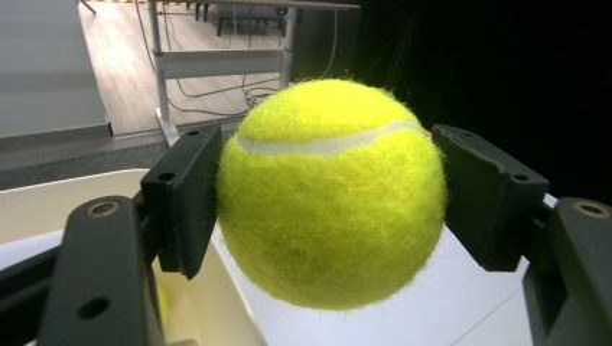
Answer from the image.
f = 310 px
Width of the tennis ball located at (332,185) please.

To grasp the tennis ball located at (332,185), the gripper must open about 53 millimetres.

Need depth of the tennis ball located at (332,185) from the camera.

Along the camera's viewing axis, the tennis ball located at (332,185) is 58 millimetres out.

